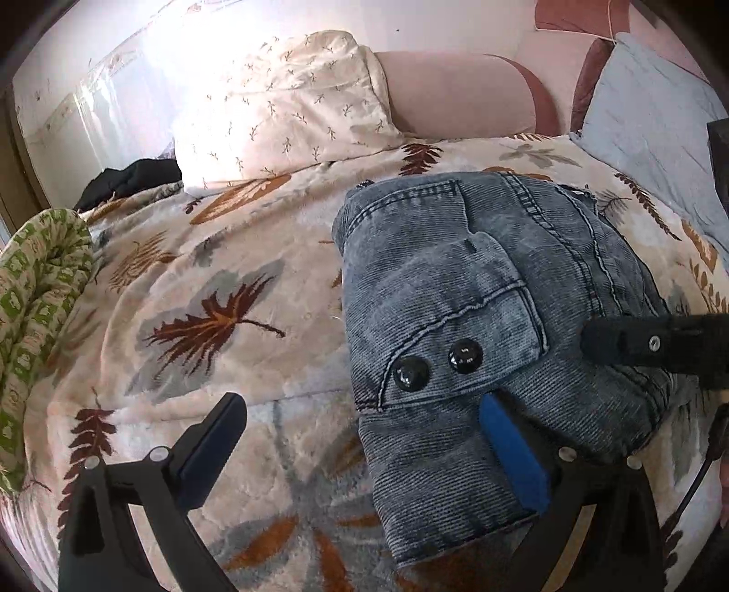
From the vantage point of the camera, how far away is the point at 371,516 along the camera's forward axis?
9.3cm

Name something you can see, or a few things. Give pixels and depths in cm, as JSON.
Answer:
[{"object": "cream leaf-print fleece blanket", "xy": [205, 296], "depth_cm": 20.7}]

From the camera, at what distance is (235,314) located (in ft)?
0.615

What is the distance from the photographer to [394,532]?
7.3cm

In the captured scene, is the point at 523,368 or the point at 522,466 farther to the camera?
the point at 523,368

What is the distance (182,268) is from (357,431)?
0.782 feet

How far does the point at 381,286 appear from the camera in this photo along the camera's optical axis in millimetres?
122

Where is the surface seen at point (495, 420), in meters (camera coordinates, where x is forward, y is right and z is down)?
(0.085, 0.047, 0.037)

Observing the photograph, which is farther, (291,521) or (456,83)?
(456,83)

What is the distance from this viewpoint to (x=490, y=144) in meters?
0.379

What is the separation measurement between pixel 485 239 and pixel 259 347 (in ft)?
0.459

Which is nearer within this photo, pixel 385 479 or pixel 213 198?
pixel 385 479

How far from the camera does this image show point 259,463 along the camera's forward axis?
113mm

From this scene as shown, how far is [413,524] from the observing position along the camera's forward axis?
7.1 centimetres

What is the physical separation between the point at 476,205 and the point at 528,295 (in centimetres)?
6.6

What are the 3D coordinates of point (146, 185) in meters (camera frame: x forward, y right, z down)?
(0.387, -0.420, -0.252)

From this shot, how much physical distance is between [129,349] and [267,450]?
0.548 ft

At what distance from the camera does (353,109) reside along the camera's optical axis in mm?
328
